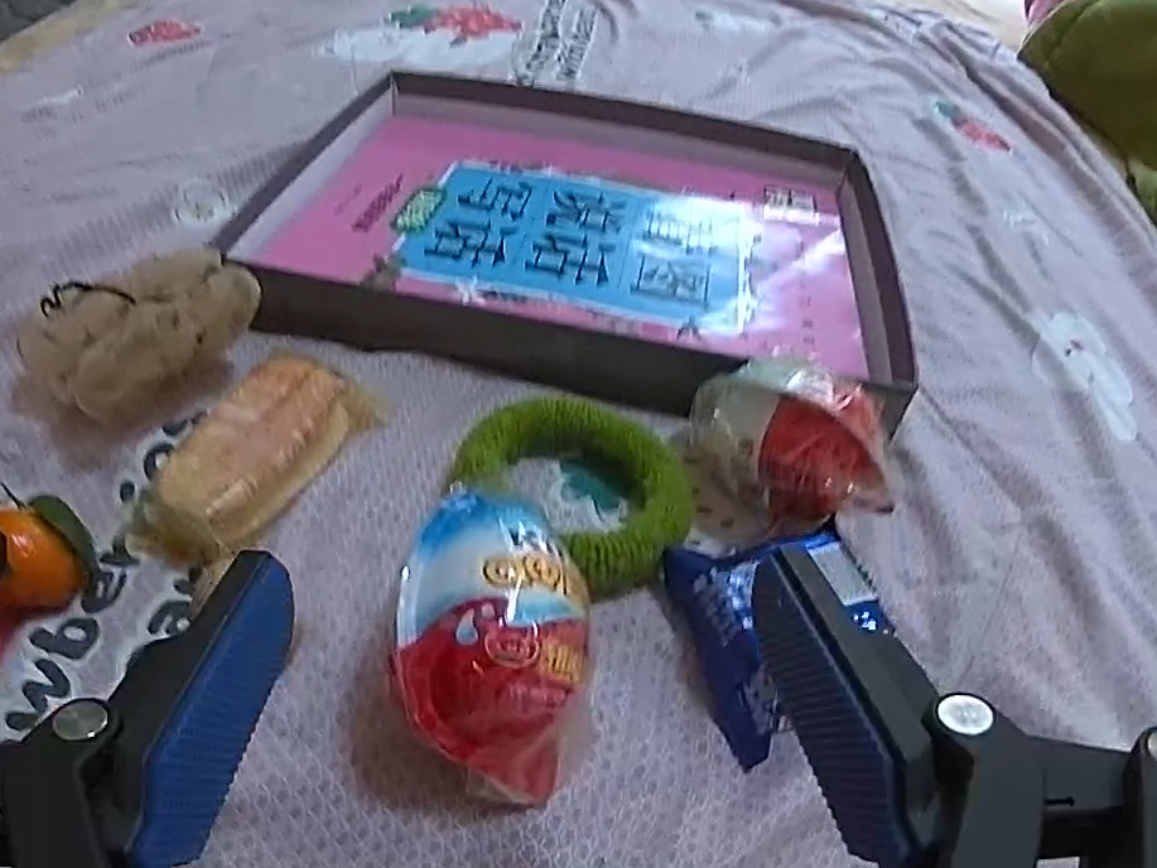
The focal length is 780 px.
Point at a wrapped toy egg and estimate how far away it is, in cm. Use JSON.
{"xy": [490, 646], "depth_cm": 15.5}
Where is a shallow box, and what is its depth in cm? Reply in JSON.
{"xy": [572, 357], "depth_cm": 29.4}
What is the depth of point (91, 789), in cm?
6.3
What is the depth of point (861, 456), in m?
0.220
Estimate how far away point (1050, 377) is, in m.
0.321
